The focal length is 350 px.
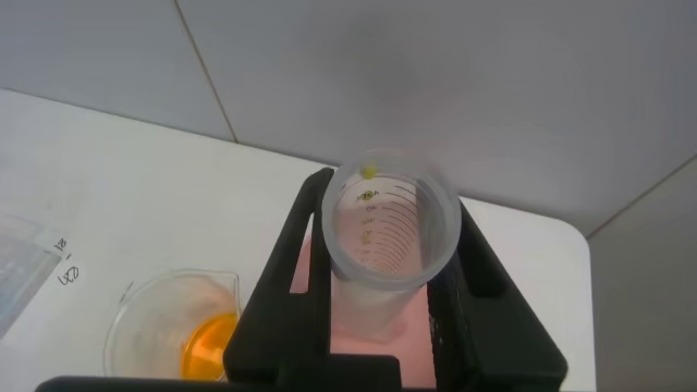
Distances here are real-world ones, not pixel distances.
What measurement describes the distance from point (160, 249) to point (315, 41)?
245 millimetres

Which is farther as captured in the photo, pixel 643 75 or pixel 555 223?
pixel 555 223

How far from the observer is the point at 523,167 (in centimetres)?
31.3

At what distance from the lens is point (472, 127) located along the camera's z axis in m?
0.292

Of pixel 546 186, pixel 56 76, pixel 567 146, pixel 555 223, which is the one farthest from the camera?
pixel 56 76

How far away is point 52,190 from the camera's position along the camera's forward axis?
1.275 ft

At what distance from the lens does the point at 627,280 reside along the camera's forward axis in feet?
1.097

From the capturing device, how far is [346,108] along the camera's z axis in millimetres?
315

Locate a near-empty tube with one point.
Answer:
(389, 222)

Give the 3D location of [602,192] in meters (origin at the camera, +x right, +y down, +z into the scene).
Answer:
(0.227, -0.007, 0.310)

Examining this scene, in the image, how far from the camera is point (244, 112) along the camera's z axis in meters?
0.364

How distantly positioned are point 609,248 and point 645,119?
0.157 metres

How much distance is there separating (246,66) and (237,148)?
124 millimetres

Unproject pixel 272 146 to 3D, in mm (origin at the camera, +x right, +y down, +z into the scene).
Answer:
(-82, -60, 400)

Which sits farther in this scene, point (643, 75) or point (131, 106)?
point (131, 106)

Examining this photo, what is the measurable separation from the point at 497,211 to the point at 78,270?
1.363ft

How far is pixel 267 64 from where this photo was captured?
0.299 meters

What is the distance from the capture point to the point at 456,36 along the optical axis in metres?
0.230
